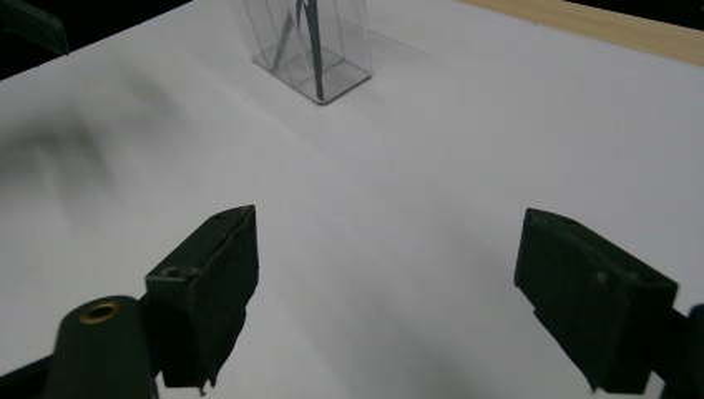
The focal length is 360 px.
<question>What depth does the camera see the spot at pixel column 346, row 374 at?</question>
<answer>Approx. 166 mm.</answer>
<question>Which is the more distant of the box at column 312, row 45 and the spot at pixel column 563, row 326?</question>
<answer>The box at column 312, row 45.</answer>
<question>Camera-wise, the spot at pixel column 533, row 321 or the spot at pixel column 640, row 143, which is closer?</question>
<answer>The spot at pixel column 533, row 321.</answer>
<question>How far is the spot at pixel column 344, row 298 away from the box at column 312, row 45?</question>
<answer>Approx. 178 mm.</answer>
<question>Is the spot at pixel column 78, row 177 set back farther from the camera than the spot at pixel column 344, row 298? (Y/N)</question>
<answer>Y.</answer>
<question>Depth of the spot at pixel column 495, row 311 from the viewer?</question>
<answer>Approx. 173 mm.</answer>
